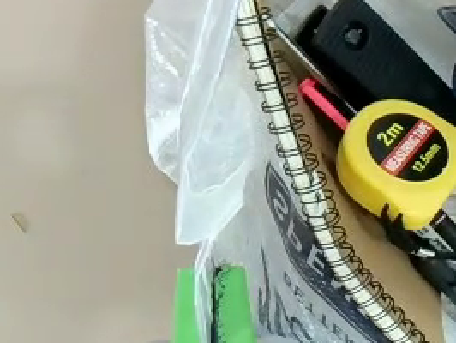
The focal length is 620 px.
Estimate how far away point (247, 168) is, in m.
0.158
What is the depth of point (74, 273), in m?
0.345
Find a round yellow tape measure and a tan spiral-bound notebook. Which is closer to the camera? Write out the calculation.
Round yellow tape measure: at (405, 158), depth ≈ 25.0 cm
Tan spiral-bound notebook: at (343, 246), depth ≈ 20.5 cm
Comparison: 20.5 < 25.0
Closer: tan spiral-bound notebook
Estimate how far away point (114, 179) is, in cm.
34.5
